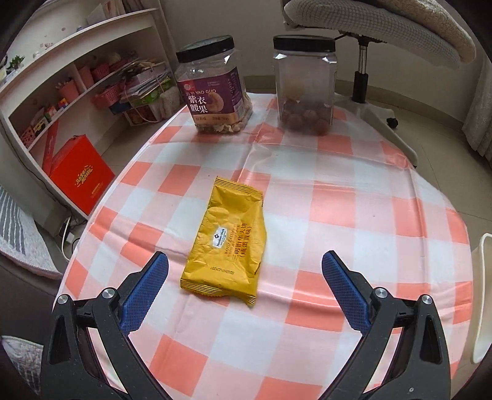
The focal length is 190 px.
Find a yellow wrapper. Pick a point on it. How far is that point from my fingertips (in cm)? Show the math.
Where the fingertips would meet: pixel (247, 253), depth ≈ 12.9 cm
Yellow wrapper: pixel (224, 258), depth ≈ 18.6 cm
Ahead = object depth - fingertip depth = 18.6 - 12.9 = 5.7 cm
Right of the fingertips ≈ -2.3 cm
Down from the fingertips ≈ 2.2 cm
Distance = sqrt(ahead^2 + right^2 + down^2) = sqrt(5.7^2 + (-2.3)^2 + 2.2^2) = 6.5 cm
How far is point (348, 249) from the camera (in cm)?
17.5
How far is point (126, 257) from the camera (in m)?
0.212
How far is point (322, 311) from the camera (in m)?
0.144
